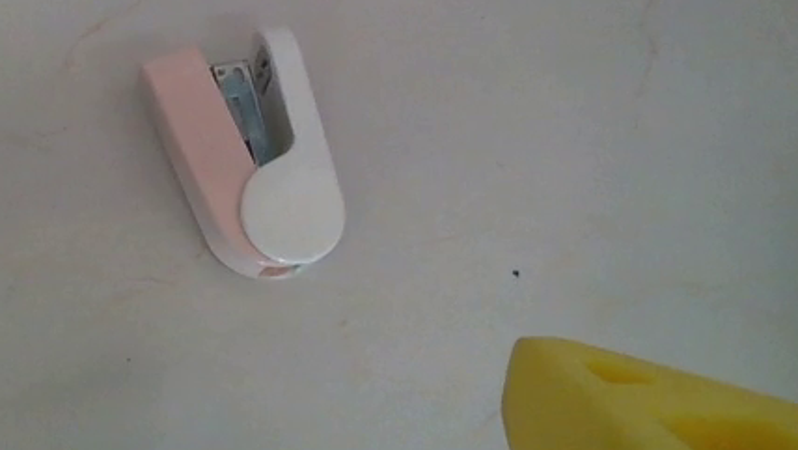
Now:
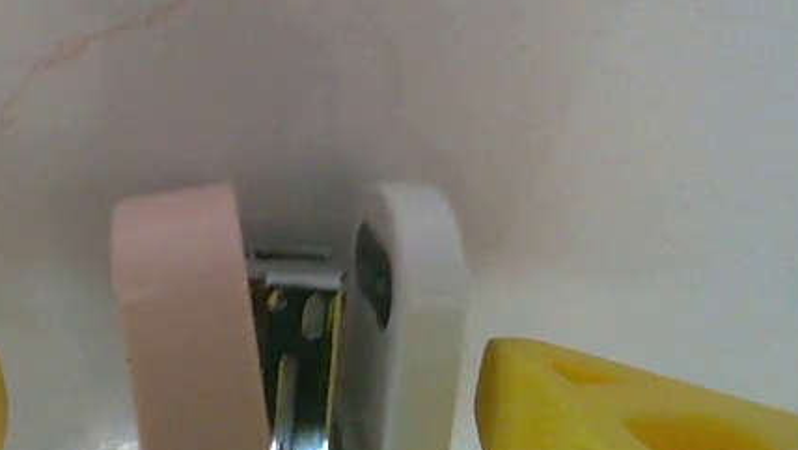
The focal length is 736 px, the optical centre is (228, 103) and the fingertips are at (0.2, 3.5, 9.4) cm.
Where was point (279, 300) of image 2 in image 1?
[224, 76]
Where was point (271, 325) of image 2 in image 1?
[223, 86]
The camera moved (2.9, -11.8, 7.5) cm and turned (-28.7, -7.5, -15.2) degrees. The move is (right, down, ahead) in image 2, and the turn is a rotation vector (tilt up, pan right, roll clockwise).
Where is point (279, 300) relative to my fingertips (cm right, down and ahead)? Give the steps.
Match in image 1: (224, 76)
Lens distortion: small
Corrected for the turn = (224, 76) rotated by (28.7, 7.5, 15.2) degrees = (393, -319)
Disparity in y = -319 - 300 = -619 px
Pixels from centre = -319 - 103 = -422 px
Depth = (focal length * move down - pixels from centre * move ahead) / disparity = (736 * (-11.8) - (-422) * 7.5) / (-619) = (-8684.8 - (-3165)) / (-619) = -5519.8 / (-619) = 8.9 cm
Right of the camera = (x - centre x) * depth / focal length = (279 - 228) * 8.9 / 736 = 0.6 cm
Down from the camera = (y - centre y) * depth / focal length = (300 - 103) * 8.9 / 736 = 2.4 cm
From the fingertips = (right, down, depth) - fingertips = (0.6, 2.4, 8.9) - (0.2, 3.5, 9.4) = (0.4, -1.1, -0.5) cm
Would closing now pinch that exact spot? maybe
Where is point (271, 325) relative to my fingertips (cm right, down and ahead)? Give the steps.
Match in image 1: (223, 86)
Lens distortion: small
Corrected for the turn = (223, 86) rotated by (28.7, 7.5, 15.2) degrees = (388, -306)
Disparity in y = -306 - 325 = -631 px
Pixels from centre = -306 - 103 = -409 px
Depth = (focal length * move down - pixels from centre * move ahead) / disparity = (736 * (-11.8) - (-409) * 7.5) / (-631) = (-8684.8 - (-3067.5)) / (-631) = -5617.3 / (-631) = 8.9 cm
Right of the camera = (x - centre x) * depth / focal length = (271 - 228) * 8.9 / 736 = 0.5 cm
Down from the camera = (y - centre y) * depth / focal length = (325 - 103) * 8.9 / 736 = 2.7 cm
From the fingertips = (right, down, depth) - fingertips = (0.5, 2.7, 8.9) - (0.2, 3.5, 9.4) = (0.3, -0.8, -0.5) cm
Would closing now pinch that exact spot? yes
